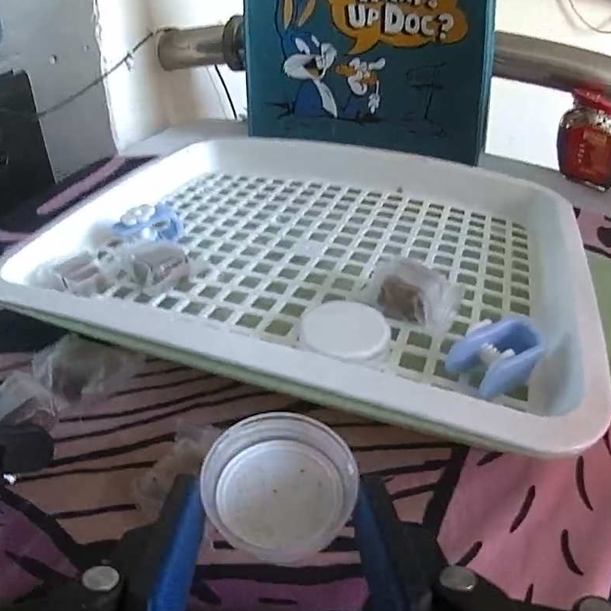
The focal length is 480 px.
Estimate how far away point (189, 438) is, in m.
0.182
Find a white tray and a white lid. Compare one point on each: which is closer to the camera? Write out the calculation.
White tray: pixel (291, 228), depth: about 30.4 cm
White lid: pixel (348, 330), depth: about 20.0 cm
Depths: 20.0 < 30.4
Closer to the camera: white lid
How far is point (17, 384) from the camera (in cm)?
16.5
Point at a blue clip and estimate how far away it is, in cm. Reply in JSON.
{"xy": [509, 344], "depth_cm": 18.4}
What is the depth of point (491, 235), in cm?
29.1
